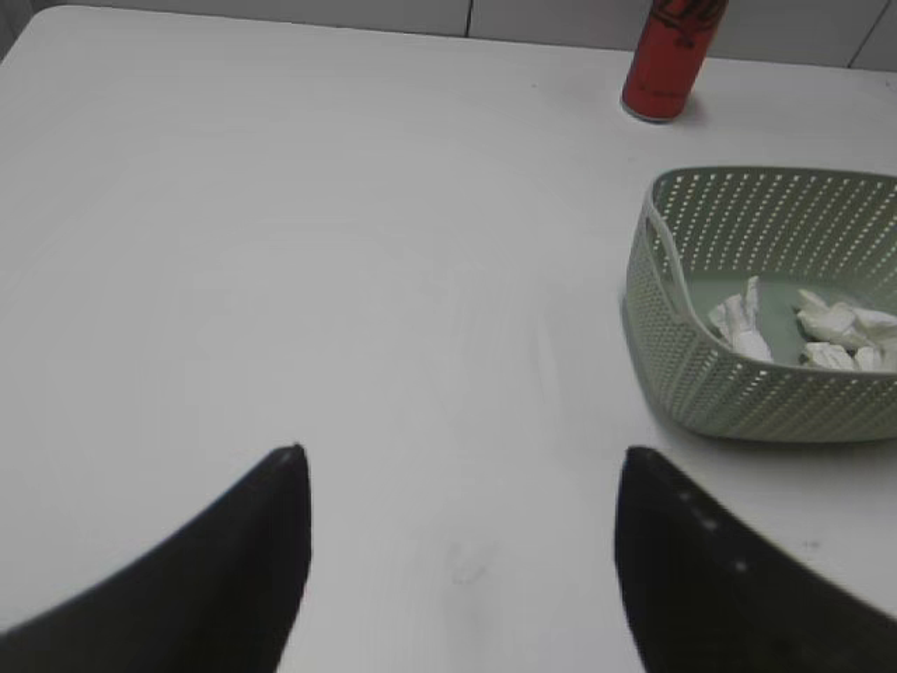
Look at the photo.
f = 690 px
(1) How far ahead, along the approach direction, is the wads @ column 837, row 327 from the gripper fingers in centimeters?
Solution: About 29.9 cm along the axis.
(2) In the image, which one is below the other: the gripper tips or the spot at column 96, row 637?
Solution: The spot at column 96, row 637 appears below the gripper tips in the image.
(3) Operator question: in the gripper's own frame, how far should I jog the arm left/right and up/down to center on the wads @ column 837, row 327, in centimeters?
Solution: The gripper should go 23.3 cm to the right and 8.3 cm down.
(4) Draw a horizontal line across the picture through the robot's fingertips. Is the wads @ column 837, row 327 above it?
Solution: Yes.
